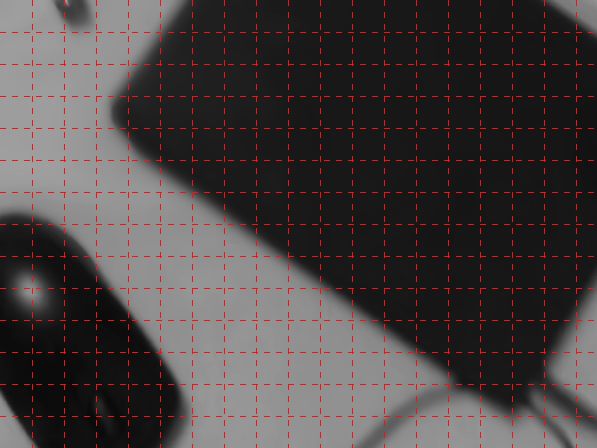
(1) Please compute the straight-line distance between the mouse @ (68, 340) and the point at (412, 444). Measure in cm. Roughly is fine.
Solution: Close to 15 centimeters.
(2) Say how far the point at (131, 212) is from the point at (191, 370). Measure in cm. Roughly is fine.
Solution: Best guess: 7 centimeters.
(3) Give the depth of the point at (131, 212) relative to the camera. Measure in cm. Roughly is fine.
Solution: I'd estimate 38 centimeters.
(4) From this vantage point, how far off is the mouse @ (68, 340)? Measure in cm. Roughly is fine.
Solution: 33 centimeters, roughly.
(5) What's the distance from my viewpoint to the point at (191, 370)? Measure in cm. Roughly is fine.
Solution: Somewhere near 37 centimeters.
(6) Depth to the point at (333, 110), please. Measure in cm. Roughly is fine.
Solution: The point at (333, 110) sits about 39 centimeters away.
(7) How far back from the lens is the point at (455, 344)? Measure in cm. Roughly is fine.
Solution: 38 centimeters from the camera.
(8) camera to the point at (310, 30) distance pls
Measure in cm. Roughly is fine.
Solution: Its depth is about 39 centimeters.
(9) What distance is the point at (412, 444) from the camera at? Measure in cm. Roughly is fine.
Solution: That's 38 centimeters.
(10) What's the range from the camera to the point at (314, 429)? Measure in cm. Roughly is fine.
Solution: The depth is 38 centimeters.
